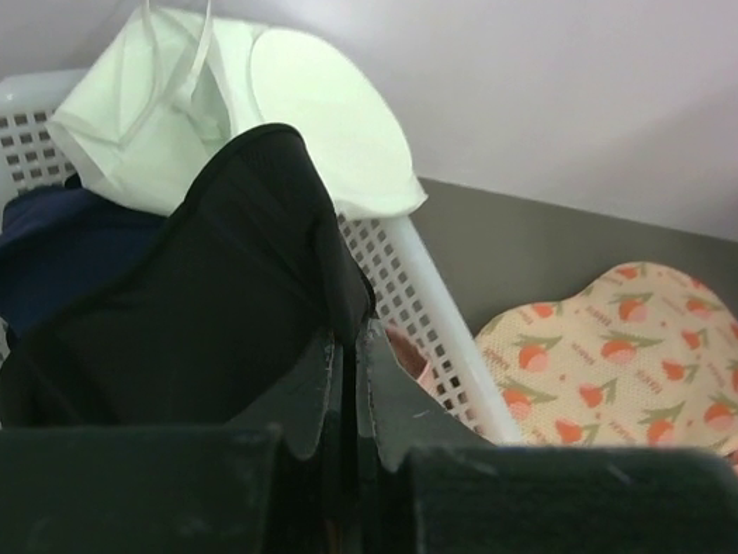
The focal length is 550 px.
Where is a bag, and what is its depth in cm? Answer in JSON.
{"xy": [141, 124], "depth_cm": 31.5}
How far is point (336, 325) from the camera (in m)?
0.133
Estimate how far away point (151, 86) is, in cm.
31.7
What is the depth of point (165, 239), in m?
0.167
